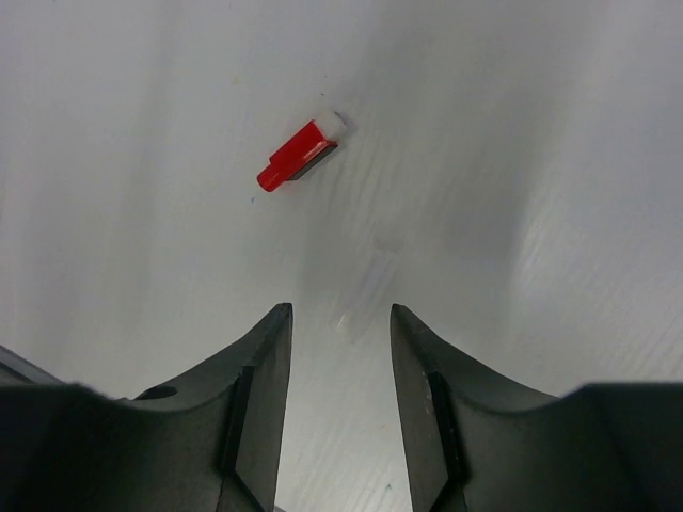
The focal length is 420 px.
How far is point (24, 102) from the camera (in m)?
0.204
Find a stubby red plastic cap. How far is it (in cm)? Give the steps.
Pixel: (314, 141)
Endpoints: (262, 185), (340, 119)
Span in pixels = √((340 - 262)² + (185 - 119)²) = 102 px
Physical span ≈ 4.0 cm
Depth = focal length · physical span / span in pixels = 420 · 4.0 / 102 = 16.5 cm
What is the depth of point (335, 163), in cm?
16.6
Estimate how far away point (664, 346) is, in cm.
14.8
